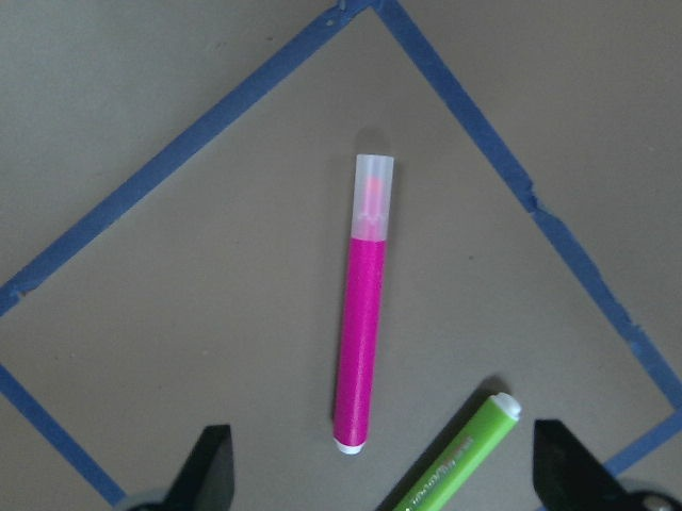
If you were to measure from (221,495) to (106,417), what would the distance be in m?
0.128

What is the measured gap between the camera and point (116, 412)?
232 millimetres

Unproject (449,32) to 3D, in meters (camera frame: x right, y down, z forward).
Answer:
(0.044, -0.092, 0.205)

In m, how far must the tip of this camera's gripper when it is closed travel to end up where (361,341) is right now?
0.060

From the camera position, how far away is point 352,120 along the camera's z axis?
0.692ft

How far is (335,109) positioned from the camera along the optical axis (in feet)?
0.689

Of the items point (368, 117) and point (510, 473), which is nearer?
point (368, 117)

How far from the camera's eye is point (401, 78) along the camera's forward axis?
208mm

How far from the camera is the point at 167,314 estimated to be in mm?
224

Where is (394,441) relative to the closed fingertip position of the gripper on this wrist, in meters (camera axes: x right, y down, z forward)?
(0.012, 0.030, 0.073)

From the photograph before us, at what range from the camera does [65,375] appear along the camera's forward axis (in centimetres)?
22.9

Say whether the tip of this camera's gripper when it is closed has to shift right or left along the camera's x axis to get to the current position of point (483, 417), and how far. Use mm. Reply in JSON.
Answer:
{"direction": "right", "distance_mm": 50}

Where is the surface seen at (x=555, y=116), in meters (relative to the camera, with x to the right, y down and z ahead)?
(0.090, -0.059, 0.209)

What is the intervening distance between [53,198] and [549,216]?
0.217 meters

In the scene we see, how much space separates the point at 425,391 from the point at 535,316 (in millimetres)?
60

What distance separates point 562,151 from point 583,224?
3.3cm

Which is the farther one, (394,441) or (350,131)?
(394,441)

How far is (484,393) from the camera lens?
0.229m

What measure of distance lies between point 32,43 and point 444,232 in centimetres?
19.3

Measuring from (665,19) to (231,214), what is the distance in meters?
0.199

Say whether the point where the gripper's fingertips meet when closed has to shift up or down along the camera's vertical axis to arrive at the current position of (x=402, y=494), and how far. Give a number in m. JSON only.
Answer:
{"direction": "down", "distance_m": 0.057}

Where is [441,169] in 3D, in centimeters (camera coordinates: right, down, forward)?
(4.2, -3.7, 21.4)

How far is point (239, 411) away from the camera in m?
0.231

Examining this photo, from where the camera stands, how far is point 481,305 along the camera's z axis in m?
0.223
